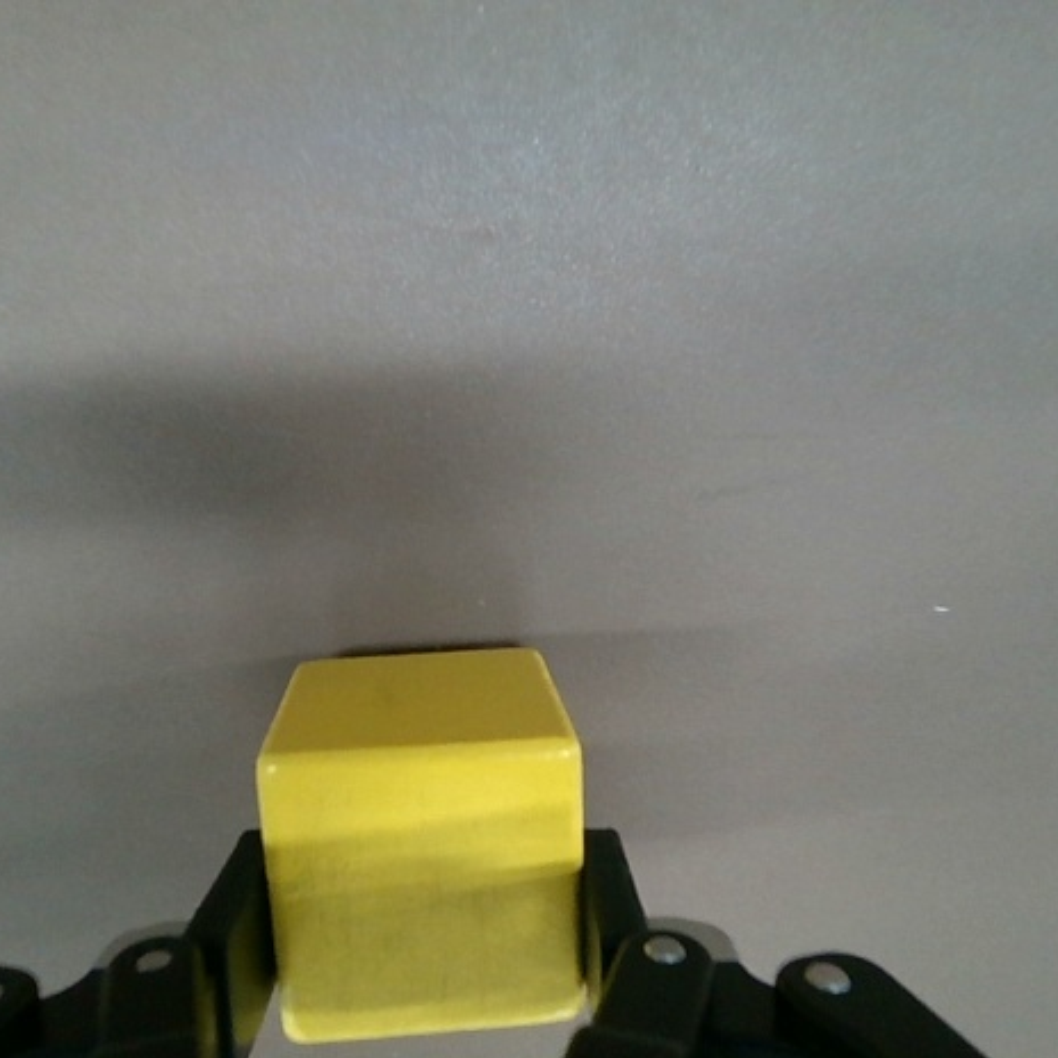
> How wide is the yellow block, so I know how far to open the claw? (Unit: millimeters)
about 49 mm
